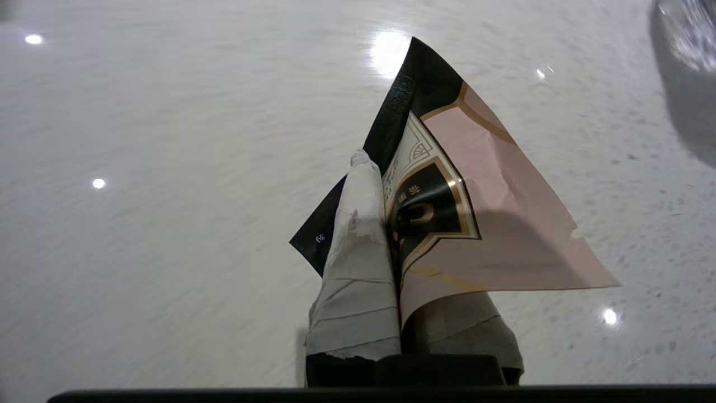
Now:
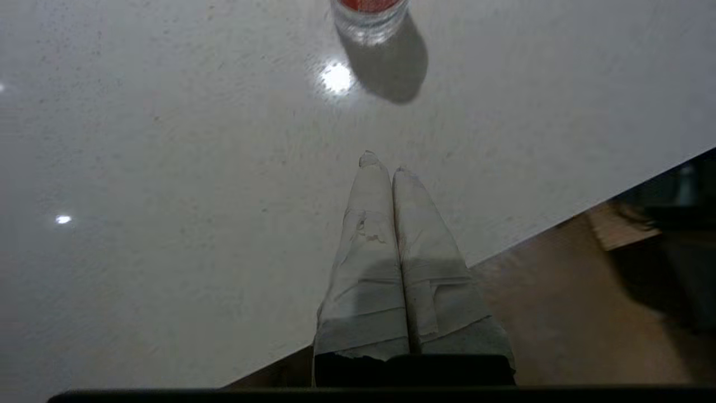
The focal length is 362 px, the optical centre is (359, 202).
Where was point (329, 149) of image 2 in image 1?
[596, 236]
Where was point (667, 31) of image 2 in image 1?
out of view
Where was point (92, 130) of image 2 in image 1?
[189, 175]
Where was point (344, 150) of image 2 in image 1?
[624, 240]
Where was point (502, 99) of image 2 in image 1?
out of view
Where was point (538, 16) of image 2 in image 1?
out of view
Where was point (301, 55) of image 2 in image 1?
[563, 65]
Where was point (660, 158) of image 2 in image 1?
out of view
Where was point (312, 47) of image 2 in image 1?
[587, 52]
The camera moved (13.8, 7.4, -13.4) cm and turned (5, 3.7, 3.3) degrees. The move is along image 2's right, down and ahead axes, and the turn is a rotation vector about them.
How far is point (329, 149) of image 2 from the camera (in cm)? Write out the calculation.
Same point in image 1: (596, 236)
Lens distortion: small
Corrected for the turn = (596, 236) rotated by (-5, -3.7, -3.3) degrees = (568, 254)
Disparity in x = 568 - 329 = 239 px
Pixels from centre = 568 - 359 = 209 px
Depth = (focal length * move right - pixels from centre * move ahead) / disparity = (362 * 13.8 - 209 * (-13.4)) / 239 = (4995.6 - (-2800.6)) / 239 = 7796.2 / 239 = 32.6 cm
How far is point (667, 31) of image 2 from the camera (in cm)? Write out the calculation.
Same point in image 1: out of view, so can't triangulate
Estimated depth: about 31.9 cm
